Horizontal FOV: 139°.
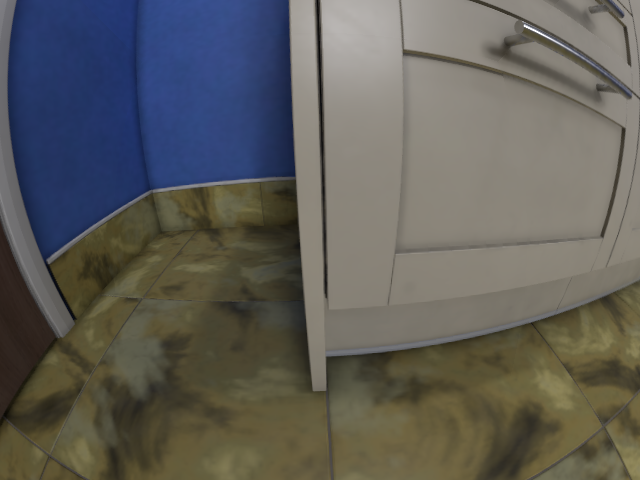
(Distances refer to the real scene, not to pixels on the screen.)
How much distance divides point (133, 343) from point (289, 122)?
0.675m

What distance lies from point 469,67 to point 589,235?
30.6 cm

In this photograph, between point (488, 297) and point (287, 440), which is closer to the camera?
point (287, 440)

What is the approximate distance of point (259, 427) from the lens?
265mm

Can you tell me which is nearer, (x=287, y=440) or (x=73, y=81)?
(x=287, y=440)

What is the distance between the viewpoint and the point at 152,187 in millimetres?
767

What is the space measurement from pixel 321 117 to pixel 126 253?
0.722 metres

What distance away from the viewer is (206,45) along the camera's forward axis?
1.908 feet

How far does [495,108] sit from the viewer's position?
17.5 centimetres

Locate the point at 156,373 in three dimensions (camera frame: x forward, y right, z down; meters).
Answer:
(0.323, -0.258, 0.210)

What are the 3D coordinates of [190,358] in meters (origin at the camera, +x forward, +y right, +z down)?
(0.360, -0.208, 0.191)

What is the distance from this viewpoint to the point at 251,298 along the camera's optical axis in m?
0.507

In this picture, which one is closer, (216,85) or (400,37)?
(400,37)

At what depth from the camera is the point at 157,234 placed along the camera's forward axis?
0.801m

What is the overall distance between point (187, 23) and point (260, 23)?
237mm

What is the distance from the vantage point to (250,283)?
1.815 feet

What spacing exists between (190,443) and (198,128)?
0.782m

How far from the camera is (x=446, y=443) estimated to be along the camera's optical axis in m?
0.225

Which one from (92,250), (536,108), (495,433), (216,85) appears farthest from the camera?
(216,85)

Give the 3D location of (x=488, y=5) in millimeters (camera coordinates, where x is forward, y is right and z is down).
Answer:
(127, 144, -200)

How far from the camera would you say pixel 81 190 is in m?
0.445

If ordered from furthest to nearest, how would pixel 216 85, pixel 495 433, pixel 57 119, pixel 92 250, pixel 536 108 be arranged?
pixel 216 85 → pixel 92 250 → pixel 57 119 → pixel 495 433 → pixel 536 108

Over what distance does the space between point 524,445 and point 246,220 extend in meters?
0.870
